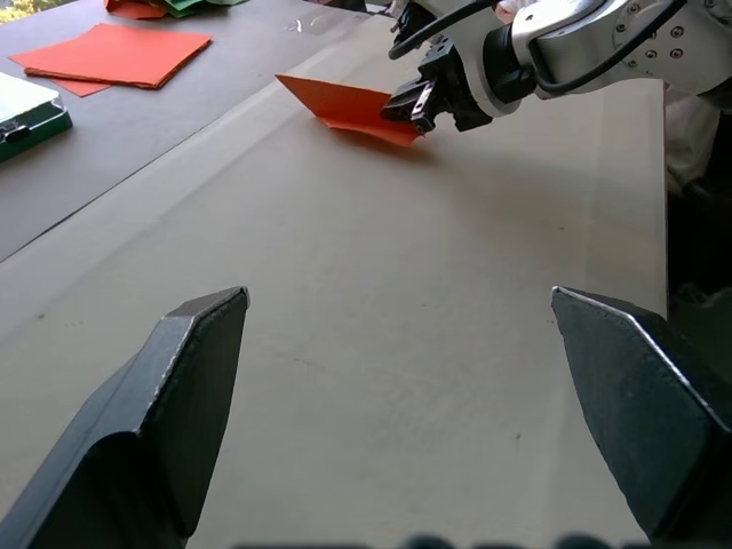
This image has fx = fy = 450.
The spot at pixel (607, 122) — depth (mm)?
472 millimetres
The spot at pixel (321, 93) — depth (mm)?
408 millimetres
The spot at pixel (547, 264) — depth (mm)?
309 millimetres
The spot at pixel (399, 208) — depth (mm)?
348 millimetres
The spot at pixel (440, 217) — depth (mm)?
341 millimetres
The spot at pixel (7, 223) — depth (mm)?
313 millimetres
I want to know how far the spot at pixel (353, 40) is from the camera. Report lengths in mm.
613 millimetres
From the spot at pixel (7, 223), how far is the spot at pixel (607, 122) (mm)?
546 millimetres
